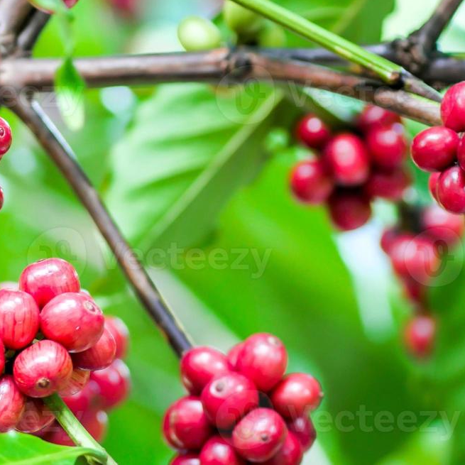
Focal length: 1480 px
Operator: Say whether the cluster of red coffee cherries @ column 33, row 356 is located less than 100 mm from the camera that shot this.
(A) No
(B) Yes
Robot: (A)
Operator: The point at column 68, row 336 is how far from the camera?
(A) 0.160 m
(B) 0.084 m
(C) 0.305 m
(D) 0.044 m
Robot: (C)
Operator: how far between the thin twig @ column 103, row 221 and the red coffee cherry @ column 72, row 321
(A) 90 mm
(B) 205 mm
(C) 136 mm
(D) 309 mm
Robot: (A)
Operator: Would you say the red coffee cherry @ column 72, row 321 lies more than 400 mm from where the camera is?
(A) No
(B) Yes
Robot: (A)
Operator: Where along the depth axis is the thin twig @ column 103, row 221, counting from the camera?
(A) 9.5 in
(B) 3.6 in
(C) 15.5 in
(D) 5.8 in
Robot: (C)
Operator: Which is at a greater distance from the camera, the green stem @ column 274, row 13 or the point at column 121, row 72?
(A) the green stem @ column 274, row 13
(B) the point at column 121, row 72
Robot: (B)
